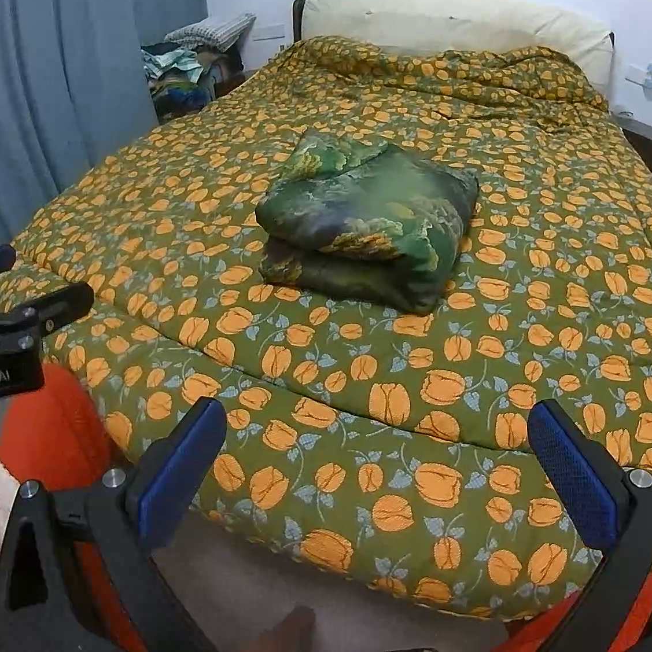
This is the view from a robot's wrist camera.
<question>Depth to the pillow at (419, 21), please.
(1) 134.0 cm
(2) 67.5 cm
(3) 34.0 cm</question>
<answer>1</answer>
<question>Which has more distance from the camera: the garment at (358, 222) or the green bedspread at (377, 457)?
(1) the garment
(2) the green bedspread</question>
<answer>1</answer>
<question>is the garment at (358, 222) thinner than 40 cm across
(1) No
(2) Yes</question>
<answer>2</answer>
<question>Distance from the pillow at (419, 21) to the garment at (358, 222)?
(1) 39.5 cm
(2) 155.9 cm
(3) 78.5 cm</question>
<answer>2</answer>
